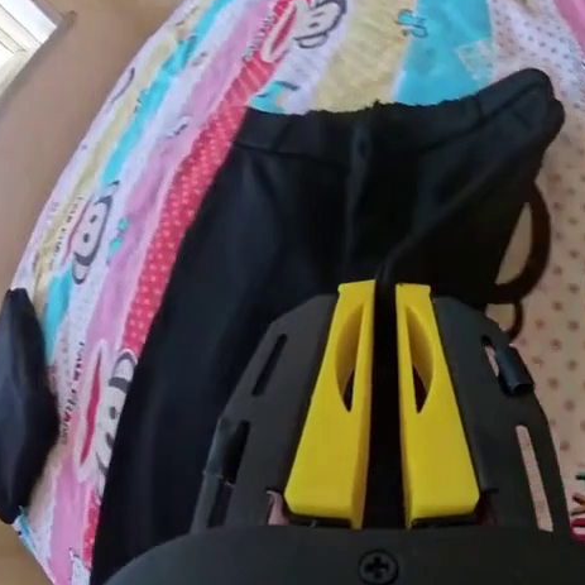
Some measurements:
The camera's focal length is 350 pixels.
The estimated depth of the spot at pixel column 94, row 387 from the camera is 0.50 m.
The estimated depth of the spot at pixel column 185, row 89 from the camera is 0.68 m.
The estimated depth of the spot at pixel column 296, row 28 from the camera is 0.56 m.
